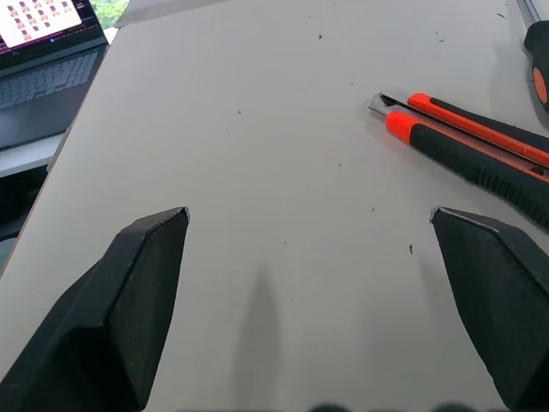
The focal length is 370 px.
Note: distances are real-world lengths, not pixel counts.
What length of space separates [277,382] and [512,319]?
94mm

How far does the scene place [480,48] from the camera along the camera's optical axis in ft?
0.732

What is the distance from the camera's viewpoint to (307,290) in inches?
6.20

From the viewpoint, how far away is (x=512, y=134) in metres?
0.166

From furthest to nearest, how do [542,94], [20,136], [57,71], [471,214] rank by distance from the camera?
[57,71]
[20,136]
[542,94]
[471,214]

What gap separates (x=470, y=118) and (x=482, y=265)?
12.5 cm

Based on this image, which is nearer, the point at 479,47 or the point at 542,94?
the point at 542,94

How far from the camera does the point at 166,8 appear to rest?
1.262ft

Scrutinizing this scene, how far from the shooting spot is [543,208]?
0.143 m

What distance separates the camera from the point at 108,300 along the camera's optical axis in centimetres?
6.1

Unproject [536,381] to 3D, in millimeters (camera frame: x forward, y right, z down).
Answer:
(64, 46, 31)

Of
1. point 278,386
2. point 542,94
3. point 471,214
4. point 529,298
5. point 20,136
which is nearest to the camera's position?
point 529,298

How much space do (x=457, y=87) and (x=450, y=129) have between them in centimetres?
3.9

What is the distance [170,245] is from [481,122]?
0.158 metres

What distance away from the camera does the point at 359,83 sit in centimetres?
22.9

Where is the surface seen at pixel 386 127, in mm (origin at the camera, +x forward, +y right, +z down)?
(198, 60, -42)

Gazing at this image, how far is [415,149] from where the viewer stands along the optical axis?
0.188m

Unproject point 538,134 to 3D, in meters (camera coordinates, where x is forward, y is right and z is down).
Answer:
(0.177, 0.129, -0.035)

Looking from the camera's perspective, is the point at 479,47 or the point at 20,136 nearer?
the point at 479,47

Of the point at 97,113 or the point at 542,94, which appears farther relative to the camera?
the point at 97,113

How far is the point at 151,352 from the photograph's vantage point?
0.076 meters

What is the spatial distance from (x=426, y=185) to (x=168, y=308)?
0.133 meters

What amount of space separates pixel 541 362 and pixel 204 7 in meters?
0.389
